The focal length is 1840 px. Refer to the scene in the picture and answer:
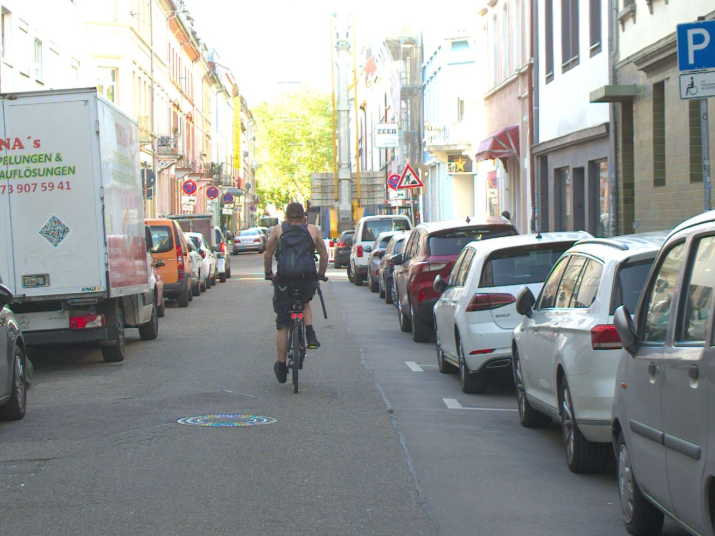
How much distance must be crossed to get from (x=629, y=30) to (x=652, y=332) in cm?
2336

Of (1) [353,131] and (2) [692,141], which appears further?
(1) [353,131]

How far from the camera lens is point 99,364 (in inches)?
847

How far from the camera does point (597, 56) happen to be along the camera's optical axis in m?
35.5

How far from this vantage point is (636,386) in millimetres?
8993

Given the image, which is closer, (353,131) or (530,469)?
(530,469)

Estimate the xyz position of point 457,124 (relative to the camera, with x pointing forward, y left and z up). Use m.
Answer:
(70.12, -3.81, 5.42)

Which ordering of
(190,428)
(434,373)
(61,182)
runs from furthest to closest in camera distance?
(61,182), (434,373), (190,428)

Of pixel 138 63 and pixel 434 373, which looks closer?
pixel 434 373

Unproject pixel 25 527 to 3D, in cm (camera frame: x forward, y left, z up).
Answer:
(937, 169, -132)

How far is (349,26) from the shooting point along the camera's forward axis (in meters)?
78.0

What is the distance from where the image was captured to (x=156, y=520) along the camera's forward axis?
30.9 ft

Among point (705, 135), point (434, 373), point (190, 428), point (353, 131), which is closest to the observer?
point (190, 428)

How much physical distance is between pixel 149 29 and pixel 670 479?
65.5 meters

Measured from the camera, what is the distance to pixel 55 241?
2098 cm

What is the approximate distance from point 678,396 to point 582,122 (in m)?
30.3

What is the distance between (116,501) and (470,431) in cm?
420

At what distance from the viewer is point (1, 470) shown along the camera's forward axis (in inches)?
470

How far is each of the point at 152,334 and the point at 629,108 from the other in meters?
9.73

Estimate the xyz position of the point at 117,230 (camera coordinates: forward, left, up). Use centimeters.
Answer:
(2100, 274, 43)

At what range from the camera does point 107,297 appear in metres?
21.1

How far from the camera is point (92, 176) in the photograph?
21.0 meters

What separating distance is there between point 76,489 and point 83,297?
34.2 feet
